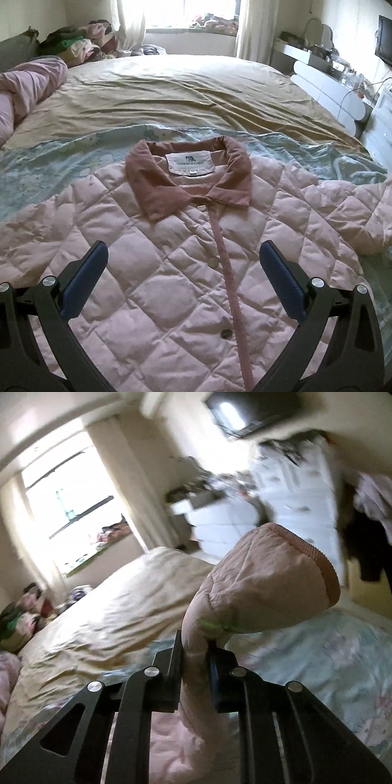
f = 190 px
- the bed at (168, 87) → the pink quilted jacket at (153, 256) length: 653 millimeters
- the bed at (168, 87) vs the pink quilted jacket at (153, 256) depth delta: 404 millimeters
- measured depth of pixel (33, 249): 201 millimeters
